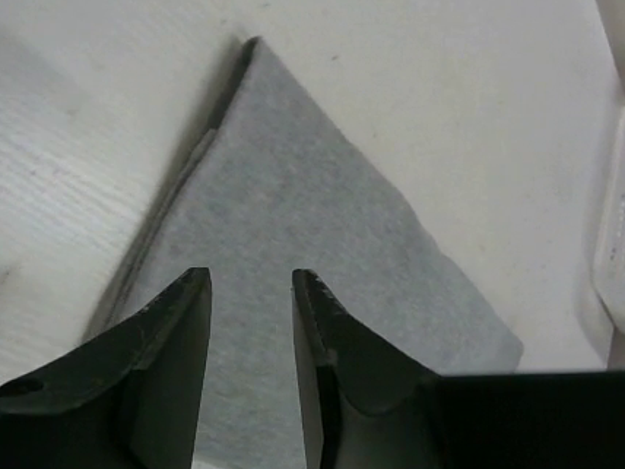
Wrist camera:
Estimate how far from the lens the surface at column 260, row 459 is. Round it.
28cm

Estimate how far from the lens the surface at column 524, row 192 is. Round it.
53cm

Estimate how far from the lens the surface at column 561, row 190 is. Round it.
61cm

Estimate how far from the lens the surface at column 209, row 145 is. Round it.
24cm

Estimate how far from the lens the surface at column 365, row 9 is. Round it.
32cm

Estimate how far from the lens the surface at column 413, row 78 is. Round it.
36cm

